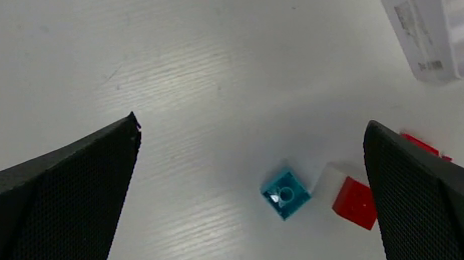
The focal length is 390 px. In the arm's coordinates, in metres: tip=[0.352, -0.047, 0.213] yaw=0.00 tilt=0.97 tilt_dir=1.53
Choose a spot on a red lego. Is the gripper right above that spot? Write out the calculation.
Red lego: at (353, 205)
Going straight down, the gripper lands at: (246, 119)
Gap right in the picture ~ 0.088 m
Gap up in the picture ~ -0.070 m
Picture right, in the arm's axes = (cos(yaw), sin(yaw)) = (cos(0.00), sin(0.00)) = (1.000, 0.000)
Picture up, in the arm's axes = (-sin(yaw), cos(yaw)) = (0.000, 1.000)
Move = gap right * picture right + gap up * picture up = 0.088 * (1.000, 0.000) + (-0.070) * (0.000, 1.000) = (0.088, -0.070) m
New position = tip + move = (0.352, -0.047) + (0.088, -0.070) = (0.440, -0.117) m
Length of the move = sqrt(0.088**2 + (-0.070)**2) = 0.112 m
Lined up (within 0.02 m)? 0.112 >= 0.02, so no
